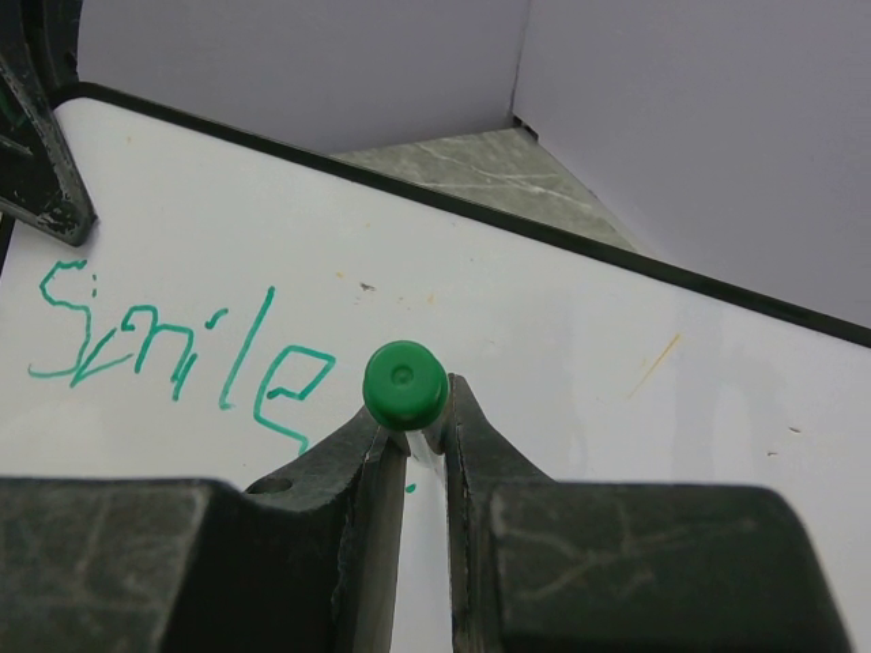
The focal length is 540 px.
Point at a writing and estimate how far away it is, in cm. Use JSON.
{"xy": [143, 320], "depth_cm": 20.7}
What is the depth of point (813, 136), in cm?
38.7
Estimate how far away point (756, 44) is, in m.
0.407
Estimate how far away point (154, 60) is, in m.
0.519
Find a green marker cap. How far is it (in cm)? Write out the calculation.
Location: (403, 380)
Opposite edges: (406, 342), (406, 429)
Span in the image = 429 - 342 = 87 px
Real span ≈ 1.5 cm
Distance = focal length × real span / span in the image = 540 × 1.5 / 87 = 9.3 cm
